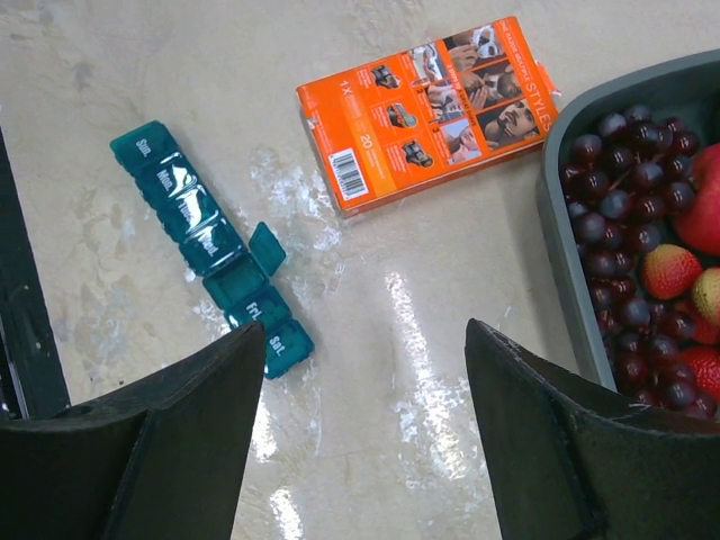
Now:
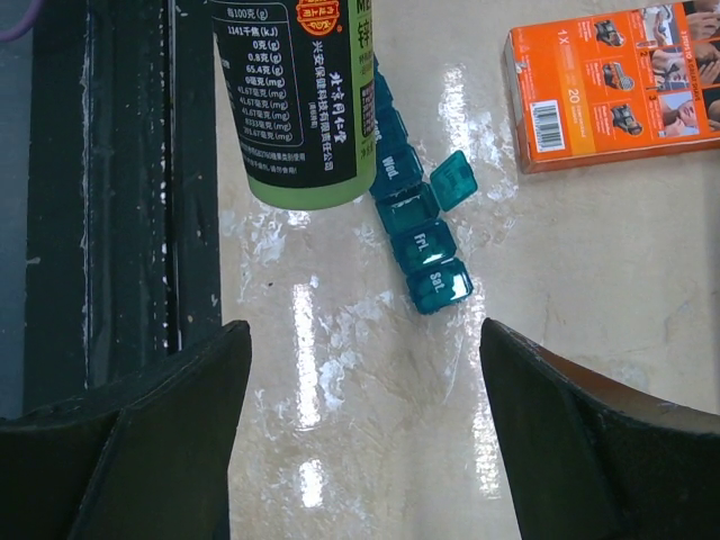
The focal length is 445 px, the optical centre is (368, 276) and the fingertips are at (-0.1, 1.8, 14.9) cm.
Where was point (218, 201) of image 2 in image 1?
[48, 311]
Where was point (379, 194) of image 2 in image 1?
[204, 271]
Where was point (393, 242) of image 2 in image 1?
[230, 314]
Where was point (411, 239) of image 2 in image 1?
[244, 310]
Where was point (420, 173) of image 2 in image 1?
[238, 245]
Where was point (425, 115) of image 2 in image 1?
[239, 181]
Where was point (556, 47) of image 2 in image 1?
[341, 98]
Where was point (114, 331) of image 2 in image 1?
out of view
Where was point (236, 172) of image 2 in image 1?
[60, 277]
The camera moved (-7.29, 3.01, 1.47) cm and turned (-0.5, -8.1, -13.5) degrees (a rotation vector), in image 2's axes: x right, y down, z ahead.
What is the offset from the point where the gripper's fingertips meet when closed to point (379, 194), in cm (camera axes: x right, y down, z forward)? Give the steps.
In image 1: (204, 271)
Lens distortion: small
Without the rotation = (204, 271) rotated by (0.5, 8.1, 13.5) degrees = (278, 238)
Parallax in x = 278 − 379 = -101 px
Pixels from centre = 278 − 368 = -90 px
Depth = (focal length × move right − pixels from centre × move ahead) / parallax = (445 × (-7.29) − (-90) × 1.47) / (-101) = (-3244.05 − (-132.3)) / (-101) = -3111.75 / (-101) = 30.8 cm
Right of the camera = (x − centre x) × depth / focal length = (379 − 368) × 30.8 / 445 = 0.8 cm
Down from the camera = (y − centre y) × depth / focal length = (194 − 276) × 30.8 / 445 = -5.7 cm
From the fingertips = (right, down, depth) − fingertips = (0.8, -5.7, 30.8) − (-0.1, 1.8, 14.9) = (0.9, -7.5, 15.9) cm
Would the fingertips close on that exact spot? no
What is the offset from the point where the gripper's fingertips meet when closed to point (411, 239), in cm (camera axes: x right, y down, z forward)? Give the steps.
In image 1: (244, 310)
Lens distortion: small
Without the rotation = (244, 310) rotated by (0.5, 8.1, 13.5) degrees = (305, 283)
Parallax in x = 305 − 411 = -106 px
Pixels from centre = 305 − 368 = -63 px
Depth = (focal length × move right − pixels from centre × move ahead) / parallax = (445 × (-7.29) − (-63) × 1.47) / (-106) = (-3244.05 − (-92.61)) / (-106) = -3151.44 / (-106) = 29.7 cm
Right of the camera = (x − centre x) × depth / focal length = (411 − 368) × 29.7 / 445 = 2.9 cm
Down from the camera = (y − centre y) × depth / focal length = (239 − 276) × 29.7 / 445 = -2.5 cm
From the fingertips = (right, down, depth) − fingertips = (2.9, -2.5, 29.7) − (-0.1, 1.8, 14.9) = (3.0, -4.3, 14.8) cm
Would the fingertips close on that exact spot? no
